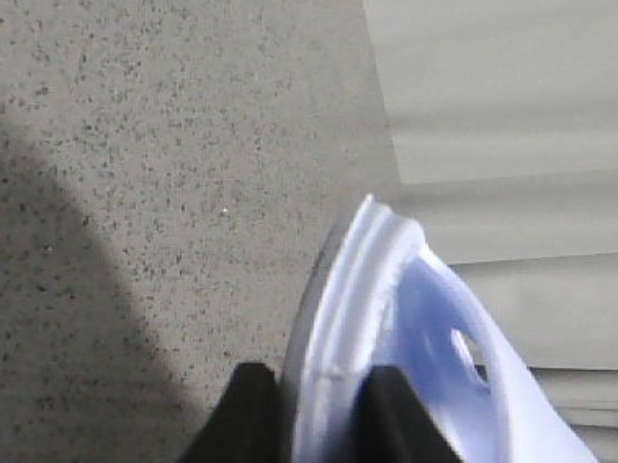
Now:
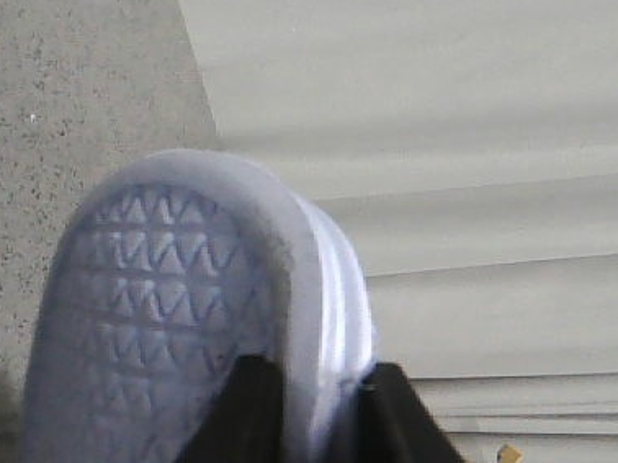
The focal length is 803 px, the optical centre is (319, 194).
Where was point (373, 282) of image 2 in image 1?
[528, 265]
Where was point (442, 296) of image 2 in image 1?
[601, 282]
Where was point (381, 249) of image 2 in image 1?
[541, 231]
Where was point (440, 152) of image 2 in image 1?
[609, 130]
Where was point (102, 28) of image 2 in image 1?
[303, 0]
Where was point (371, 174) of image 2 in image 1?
[536, 152]
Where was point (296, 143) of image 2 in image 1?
[460, 121]
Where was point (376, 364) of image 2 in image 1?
on the gripper
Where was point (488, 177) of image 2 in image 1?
out of view
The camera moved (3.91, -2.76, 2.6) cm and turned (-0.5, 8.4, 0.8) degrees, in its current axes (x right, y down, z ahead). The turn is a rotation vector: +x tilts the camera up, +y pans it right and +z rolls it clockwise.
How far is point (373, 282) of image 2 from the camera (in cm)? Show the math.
In image 1: (528, 265)
Lens distortion: small
With the camera's turn undone = (528, 265) rotated by (0.5, -8.4, -0.8) degrees = (407, 254)
Shift in x = 407 − 373 = 34 px
Pixels from centre = 407 − 319 = 88 px
Depth = (focal length × move right − pixels from centre × move ahead) ÷ shift = (803 × 3.91 − 88 × 2.6) ÷ 34 = (3139.73 − 228.8) ÷ 34 = 2910.93 ÷ 34 = 85.6 cm
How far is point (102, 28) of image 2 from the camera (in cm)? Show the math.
In image 1: (303, 0)
Lens distortion: small
With the camera's turn undone = (303, 0) rotated by (0.5, -8.4, -0.8) degrees = (181, -9)
Shift in x = 181 − 102 = 79 px
Pixels from centre = 181 − 319 = -138 px
Depth = (focal length × move right − pixels from centre × move ahead) ÷ shift = (803 × 3.91 − (-138) × 2.6) ÷ 79 = (3139.73 − (-358.8)) ÷ 79 = 3498.53 ÷ 79 = 44.3 cm
